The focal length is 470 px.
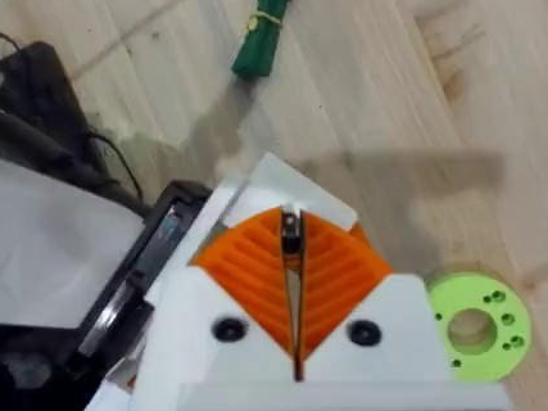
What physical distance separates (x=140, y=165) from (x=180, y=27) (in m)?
0.120

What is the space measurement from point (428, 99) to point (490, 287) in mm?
153

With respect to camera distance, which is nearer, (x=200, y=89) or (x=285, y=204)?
(x=285, y=204)

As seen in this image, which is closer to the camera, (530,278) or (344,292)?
(344,292)

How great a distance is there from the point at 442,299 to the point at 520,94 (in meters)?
0.170

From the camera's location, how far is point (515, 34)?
0.353m

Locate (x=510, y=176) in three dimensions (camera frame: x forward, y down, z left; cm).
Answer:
(36.3, -2.3, -18.5)

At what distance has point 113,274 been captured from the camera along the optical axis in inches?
8.29

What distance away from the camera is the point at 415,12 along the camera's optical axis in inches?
14.30

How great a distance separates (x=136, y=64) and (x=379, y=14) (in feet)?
0.671

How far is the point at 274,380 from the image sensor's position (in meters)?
0.102

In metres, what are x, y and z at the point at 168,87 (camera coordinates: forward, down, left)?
(0.400, -0.099, 0.089)

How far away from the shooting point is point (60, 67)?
16.06 inches

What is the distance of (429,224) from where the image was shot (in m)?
0.376

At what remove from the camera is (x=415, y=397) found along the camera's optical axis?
0.095 meters

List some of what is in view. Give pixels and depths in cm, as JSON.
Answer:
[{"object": "thin dark screw", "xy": [289, 234], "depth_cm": 16.6}]

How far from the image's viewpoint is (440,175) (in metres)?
0.371

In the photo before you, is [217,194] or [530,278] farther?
[530,278]
